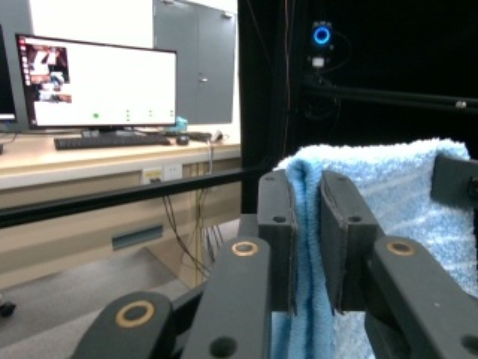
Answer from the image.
Based on the photo, is the monitor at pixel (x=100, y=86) narrow enough to grip with fingers that open to 20 in?
Answer: yes
To get the towel at pixel (x=389, y=169) to the monitor, which way does it have to go in the frame: down or up?
Answer: up
Using the keyboard at pixel (x=105, y=141) as the origin, is the monitor up or down along the image's vertical axis?
Answer: up
From the camera's point of view, does the keyboard at pixel (x=105, y=141) need to move closer or farther to get to the towel at pixel (x=389, y=169)?
Answer: closer
To place the towel at pixel (x=389, y=169) at the monitor, which direction across the image would it travel, left or right?
Answer: left
The towel at pixel (x=389, y=169) is fixed in place; which horizontal direction should the keyboard at pixel (x=105, y=141) be shifted to reach it?
Answer: right
